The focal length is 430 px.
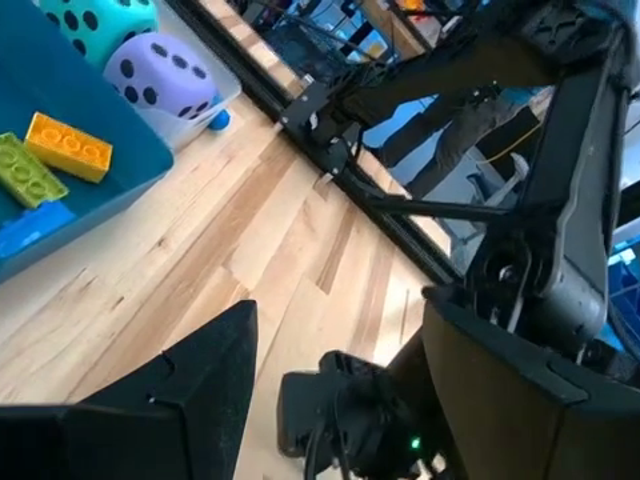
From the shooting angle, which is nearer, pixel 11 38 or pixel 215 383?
pixel 215 383

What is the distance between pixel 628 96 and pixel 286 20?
2682 millimetres

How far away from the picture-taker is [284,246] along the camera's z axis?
526 mm

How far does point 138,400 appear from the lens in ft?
0.190

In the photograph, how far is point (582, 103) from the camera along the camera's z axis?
29.1 centimetres

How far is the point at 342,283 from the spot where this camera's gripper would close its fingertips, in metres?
0.460

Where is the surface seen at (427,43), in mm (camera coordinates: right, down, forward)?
(447, -822, 1817)

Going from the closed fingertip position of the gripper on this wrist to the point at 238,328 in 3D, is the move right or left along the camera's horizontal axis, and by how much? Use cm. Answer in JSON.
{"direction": "left", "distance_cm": 2.3}

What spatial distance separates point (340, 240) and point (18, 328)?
0.413 metres

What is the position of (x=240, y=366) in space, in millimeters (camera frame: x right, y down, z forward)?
(-16, 25, 85)

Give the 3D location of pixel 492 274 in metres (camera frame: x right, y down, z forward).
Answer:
(0.101, 0.020, 0.256)

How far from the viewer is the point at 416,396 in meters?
0.275

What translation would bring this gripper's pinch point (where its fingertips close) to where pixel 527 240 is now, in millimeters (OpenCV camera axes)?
(113, -20, 144)

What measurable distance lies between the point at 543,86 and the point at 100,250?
40.8cm

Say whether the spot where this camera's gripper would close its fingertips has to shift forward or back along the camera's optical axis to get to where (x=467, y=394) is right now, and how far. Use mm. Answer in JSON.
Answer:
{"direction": "back", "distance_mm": 25}

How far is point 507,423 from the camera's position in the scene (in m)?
0.072

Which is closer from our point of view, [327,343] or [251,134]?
[327,343]

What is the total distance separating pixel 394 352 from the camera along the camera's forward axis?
56.8 centimetres

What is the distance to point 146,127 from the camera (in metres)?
0.371

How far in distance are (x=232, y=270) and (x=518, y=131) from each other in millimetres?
4590

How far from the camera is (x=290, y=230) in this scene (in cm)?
55.2

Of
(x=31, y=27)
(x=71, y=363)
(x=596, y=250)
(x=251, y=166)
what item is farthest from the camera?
(x=251, y=166)

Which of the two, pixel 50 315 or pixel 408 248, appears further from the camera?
pixel 408 248

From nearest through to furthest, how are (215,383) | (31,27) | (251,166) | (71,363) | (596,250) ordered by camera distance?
(215,383)
(596,250)
(71,363)
(31,27)
(251,166)

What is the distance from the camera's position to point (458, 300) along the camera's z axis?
26.7 centimetres

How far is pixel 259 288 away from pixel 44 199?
21.7 cm

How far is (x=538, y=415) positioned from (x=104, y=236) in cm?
37.4
